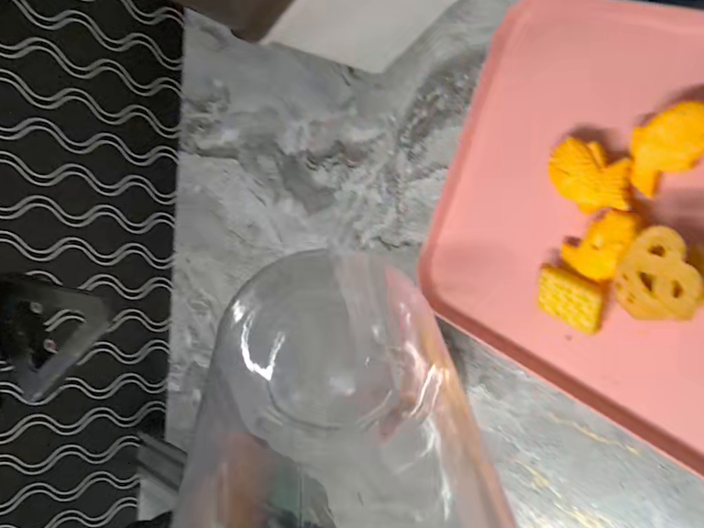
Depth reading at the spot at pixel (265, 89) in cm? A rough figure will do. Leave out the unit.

67

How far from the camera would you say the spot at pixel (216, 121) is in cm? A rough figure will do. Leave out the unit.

74

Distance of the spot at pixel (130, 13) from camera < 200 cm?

Yes

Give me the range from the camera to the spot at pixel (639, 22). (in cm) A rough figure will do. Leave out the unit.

40

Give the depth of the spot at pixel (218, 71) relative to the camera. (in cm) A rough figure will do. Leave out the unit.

74

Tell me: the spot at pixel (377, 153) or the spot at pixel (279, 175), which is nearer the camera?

spot at pixel (377, 153)

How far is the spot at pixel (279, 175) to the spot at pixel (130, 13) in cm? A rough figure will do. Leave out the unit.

33

